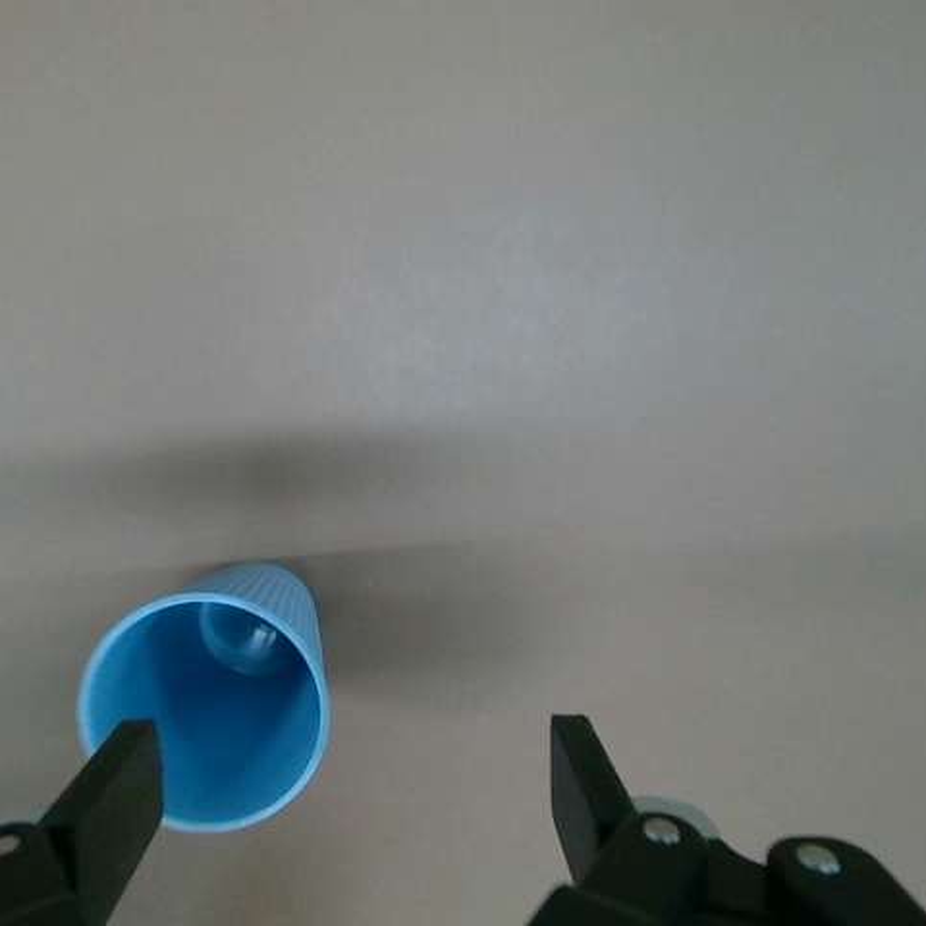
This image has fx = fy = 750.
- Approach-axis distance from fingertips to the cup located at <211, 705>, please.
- About 154 millimetres along the axis.
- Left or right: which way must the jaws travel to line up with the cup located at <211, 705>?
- That's left.
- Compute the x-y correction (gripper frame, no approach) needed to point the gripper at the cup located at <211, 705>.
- Shift 72 millimetres left and 62 millimetres down.
